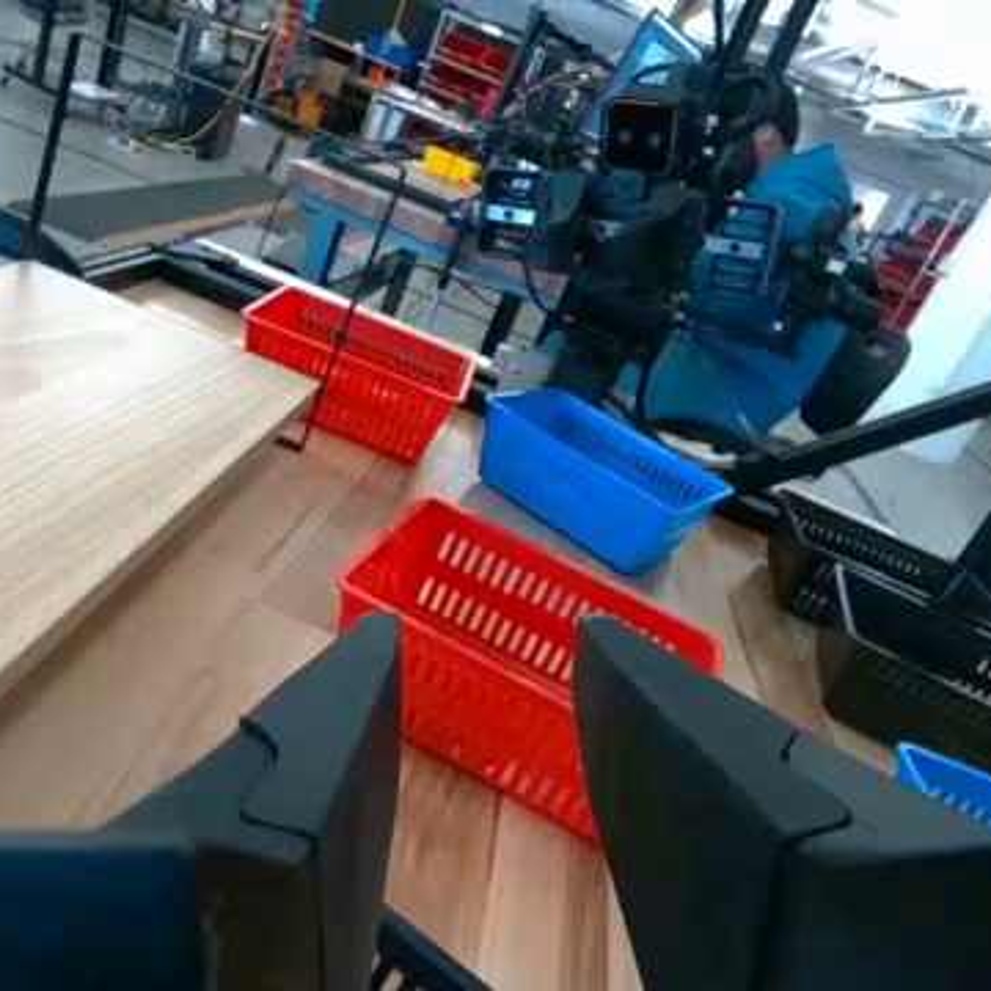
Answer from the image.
Input: Do you know how wide the blue basket near (595, 480) is?
Output: ~15.0 centimeters
Input: the depth at the black basket near (931, 684)?
Output: ~49.8 centimeters
Input: What is the depth value of the red basket near (485, 595)?
Output: ~43.4 centimeters
Input: how far between the blue basket near (595, 480) and the black basket near (931, 684)
Output: ~22.5 centimeters
